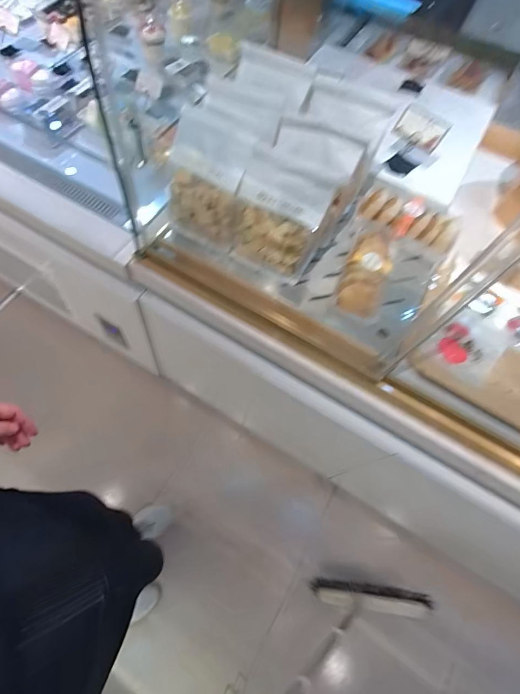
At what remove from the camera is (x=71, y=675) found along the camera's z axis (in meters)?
0.339

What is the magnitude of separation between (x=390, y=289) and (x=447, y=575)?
0.952 meters

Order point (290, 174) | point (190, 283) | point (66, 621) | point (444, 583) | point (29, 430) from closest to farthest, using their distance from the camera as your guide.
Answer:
point (66, 621)
point (29, 430)
point (290, 174)
point (190, 283)
point (444, 583)

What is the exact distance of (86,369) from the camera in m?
1.350

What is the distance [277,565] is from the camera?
3.638ft

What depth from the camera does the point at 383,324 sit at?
673 mm

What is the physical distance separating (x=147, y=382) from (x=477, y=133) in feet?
3.890

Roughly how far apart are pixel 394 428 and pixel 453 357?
0.547 feet

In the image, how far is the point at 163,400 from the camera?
1.310m

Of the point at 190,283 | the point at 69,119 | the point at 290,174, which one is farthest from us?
the point at 69,119

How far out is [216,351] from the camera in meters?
1.371

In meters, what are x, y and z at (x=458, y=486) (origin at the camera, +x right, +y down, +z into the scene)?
(0.377, 0.271, 0.758)

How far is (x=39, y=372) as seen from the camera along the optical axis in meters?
1.308

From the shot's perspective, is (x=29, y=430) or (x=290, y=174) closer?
(x=29, y=430)

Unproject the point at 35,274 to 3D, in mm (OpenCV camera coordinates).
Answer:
(-826, -265, 1278)

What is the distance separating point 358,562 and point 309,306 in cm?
92.4

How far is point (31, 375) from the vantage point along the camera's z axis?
1298 millimetres

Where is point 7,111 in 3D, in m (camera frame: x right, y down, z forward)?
(-0.713, -0.663, 0.979)

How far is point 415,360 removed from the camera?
70.1 cm

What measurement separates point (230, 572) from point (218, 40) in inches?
64.37

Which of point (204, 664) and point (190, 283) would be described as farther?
point (204, 664)

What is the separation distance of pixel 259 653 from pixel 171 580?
12.52 inches

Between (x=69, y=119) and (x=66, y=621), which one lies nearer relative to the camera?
(x=66, y=621)
